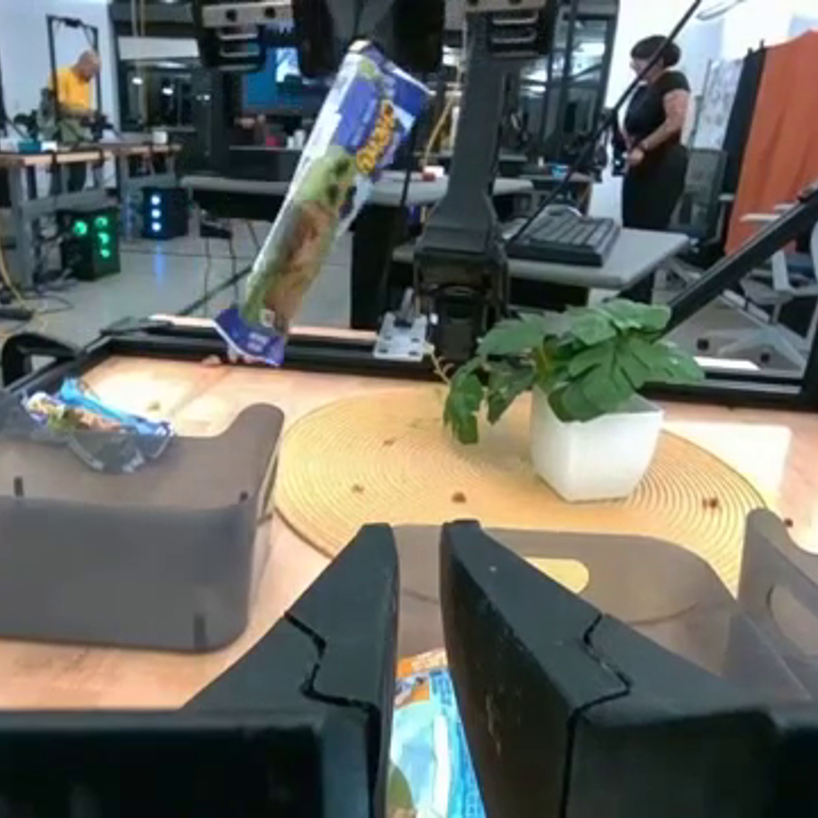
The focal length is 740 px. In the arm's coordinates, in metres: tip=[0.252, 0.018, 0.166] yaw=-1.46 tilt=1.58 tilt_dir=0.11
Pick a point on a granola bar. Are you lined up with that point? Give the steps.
Granola bar: pixel (321, 203)
Spot straight below the gripper: below the image
Error right in the image ~ -0.022 m
Error up in the image ~ 0.223 m
Image right, in the arm's axes = (cos(yaw), sin(yaw)) = (cos(-1.46), sin(-1.46)) = (0.111, -0.994)
Image up, in the arm's axes = (-sin(yaw), cos(yaw)) = (0.994, 0.111)
Move = error right * image right + error up * image up = -0.022 * (0.111, -0.994) + 0.223 * (0.994, 0.111) = (0.219, 0.047) m
Goal = tip + move = (0.252, 0.018) + (0.219, 0.047) = (0.471, 0.065) m
Distance to move = sqrt(0.219**2 + 0.047**2) = 0.224 m
Lined up (within 0.02 m)? 0.224 >= 0.02, so no
